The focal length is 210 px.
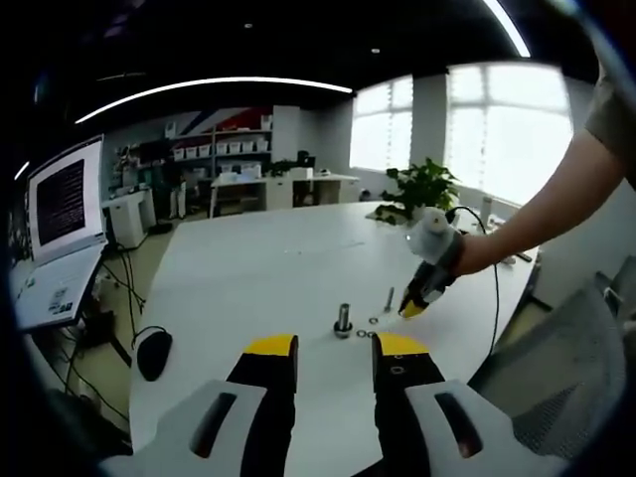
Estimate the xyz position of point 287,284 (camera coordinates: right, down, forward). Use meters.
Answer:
(-0.108, 0.102, 0.509)

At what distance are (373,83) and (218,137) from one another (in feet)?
12.492

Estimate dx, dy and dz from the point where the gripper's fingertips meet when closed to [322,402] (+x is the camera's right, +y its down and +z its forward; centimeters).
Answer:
(-1.0, 17.3, 10.9)

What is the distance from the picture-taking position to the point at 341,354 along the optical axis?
0.322m

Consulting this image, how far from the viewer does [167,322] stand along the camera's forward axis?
0.325m

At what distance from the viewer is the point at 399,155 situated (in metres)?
3.192

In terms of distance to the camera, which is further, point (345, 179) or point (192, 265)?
point (345, 179)

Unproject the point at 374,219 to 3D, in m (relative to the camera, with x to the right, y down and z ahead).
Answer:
(0.226, -0.129, 1.095)

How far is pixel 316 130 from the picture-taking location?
5356 millimetres

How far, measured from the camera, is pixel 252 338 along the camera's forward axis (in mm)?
338

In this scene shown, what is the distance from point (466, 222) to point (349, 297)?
1.196 m

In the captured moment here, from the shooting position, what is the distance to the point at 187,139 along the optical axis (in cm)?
387.6

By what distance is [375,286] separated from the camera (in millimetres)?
519

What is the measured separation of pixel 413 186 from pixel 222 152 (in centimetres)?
487.7

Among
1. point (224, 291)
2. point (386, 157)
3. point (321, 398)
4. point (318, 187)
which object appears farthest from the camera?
point (318, 187)

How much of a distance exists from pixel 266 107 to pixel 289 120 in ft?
2.505

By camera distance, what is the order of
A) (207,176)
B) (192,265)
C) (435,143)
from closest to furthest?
(192,265) → (435,143) → (207,176)

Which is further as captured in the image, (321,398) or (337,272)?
(337,272)

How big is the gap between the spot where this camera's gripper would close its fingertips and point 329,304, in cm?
33.2

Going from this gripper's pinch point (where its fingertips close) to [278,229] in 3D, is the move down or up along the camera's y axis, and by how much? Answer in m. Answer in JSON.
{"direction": "up", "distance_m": 0.113}

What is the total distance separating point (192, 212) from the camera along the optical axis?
3.917m

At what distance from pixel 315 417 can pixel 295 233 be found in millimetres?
708

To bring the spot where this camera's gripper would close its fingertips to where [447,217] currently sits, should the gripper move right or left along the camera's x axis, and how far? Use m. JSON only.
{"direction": "right", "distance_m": 0.182}

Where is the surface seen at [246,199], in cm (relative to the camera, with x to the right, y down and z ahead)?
(-176.0, -92.3, 407.9)

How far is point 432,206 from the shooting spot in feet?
3.076

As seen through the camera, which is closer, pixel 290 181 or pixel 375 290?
pixel 375 290

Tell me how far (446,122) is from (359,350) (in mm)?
2921
